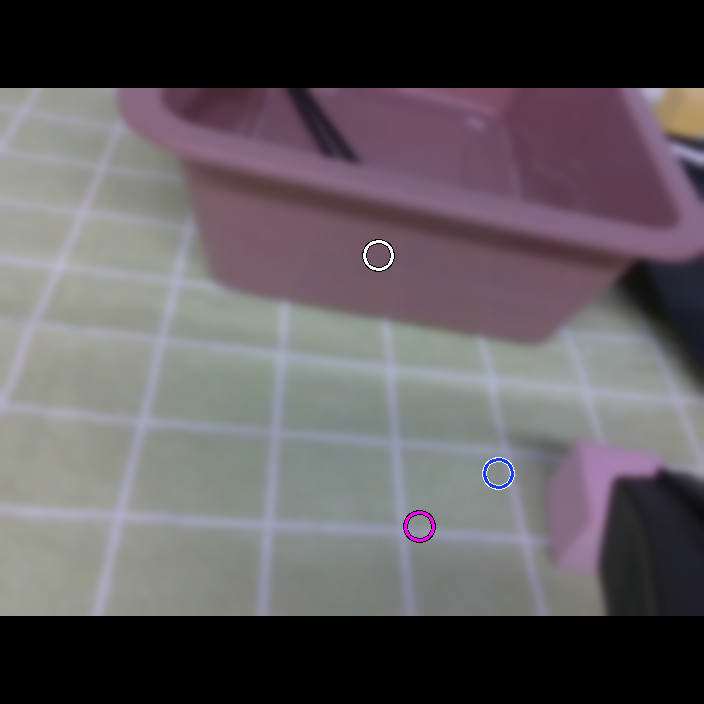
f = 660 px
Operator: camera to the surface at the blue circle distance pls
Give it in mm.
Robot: 261 millimetres
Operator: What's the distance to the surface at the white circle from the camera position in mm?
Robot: 265 millimetres
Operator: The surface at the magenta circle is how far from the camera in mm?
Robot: 238 millimetres
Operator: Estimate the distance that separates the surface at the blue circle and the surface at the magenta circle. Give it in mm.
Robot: 44 millimetres
